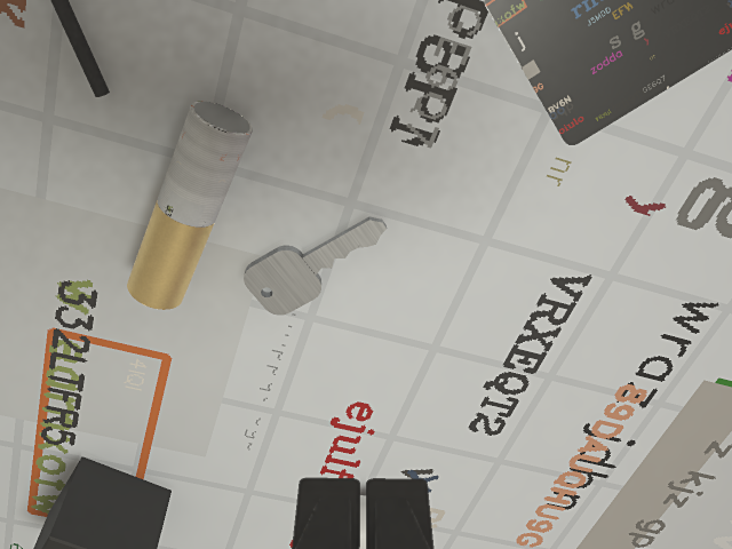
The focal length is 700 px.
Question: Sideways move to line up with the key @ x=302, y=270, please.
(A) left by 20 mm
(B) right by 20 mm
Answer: A

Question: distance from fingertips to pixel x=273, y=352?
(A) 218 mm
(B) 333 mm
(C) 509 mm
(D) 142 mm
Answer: D

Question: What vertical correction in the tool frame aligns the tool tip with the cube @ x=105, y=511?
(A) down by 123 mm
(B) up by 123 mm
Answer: A

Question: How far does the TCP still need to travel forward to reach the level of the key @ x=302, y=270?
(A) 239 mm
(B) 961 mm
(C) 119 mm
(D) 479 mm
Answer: C

